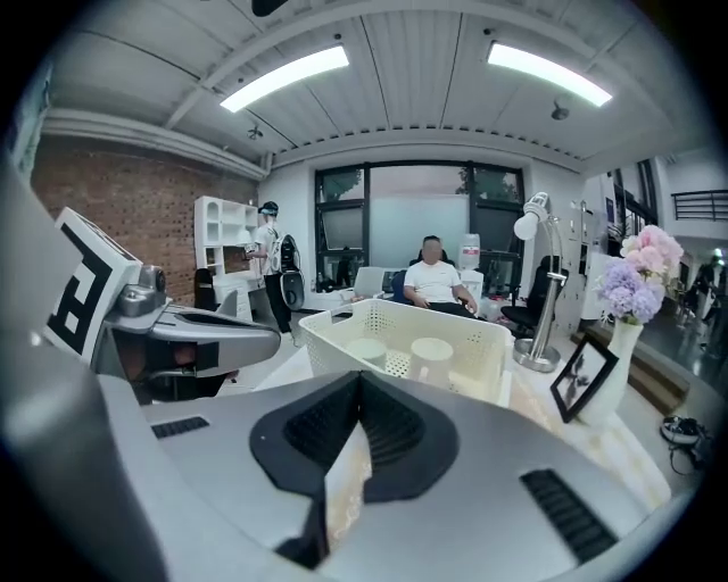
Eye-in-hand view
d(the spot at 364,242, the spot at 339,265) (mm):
625
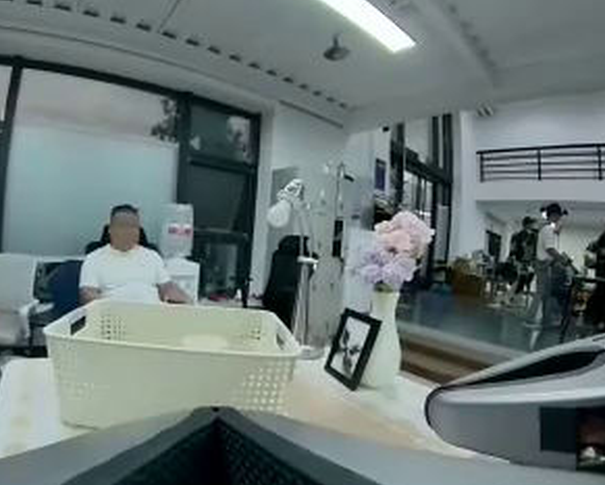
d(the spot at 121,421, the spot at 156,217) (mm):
2785
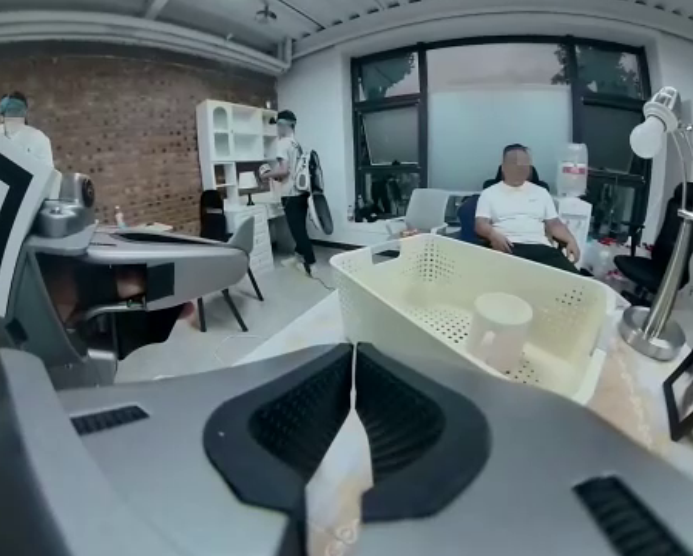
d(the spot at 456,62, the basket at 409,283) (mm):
2837
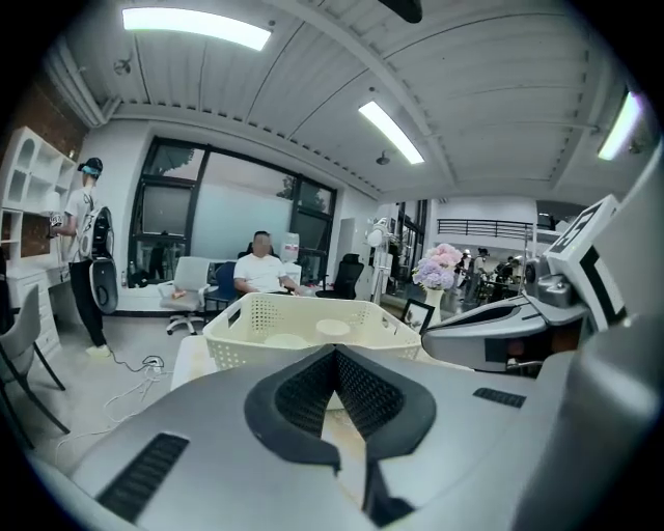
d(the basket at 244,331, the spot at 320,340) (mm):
186
